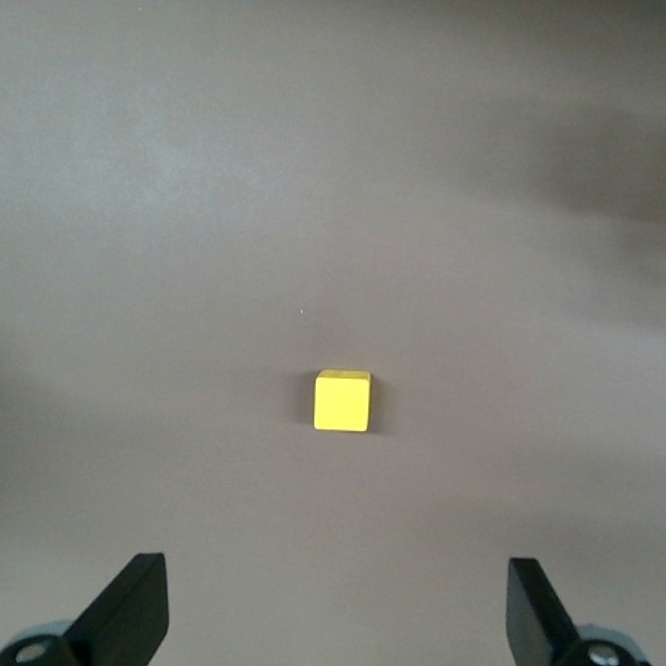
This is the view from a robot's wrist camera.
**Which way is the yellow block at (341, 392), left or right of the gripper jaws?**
left

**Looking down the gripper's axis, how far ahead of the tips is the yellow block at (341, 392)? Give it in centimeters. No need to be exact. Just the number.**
37

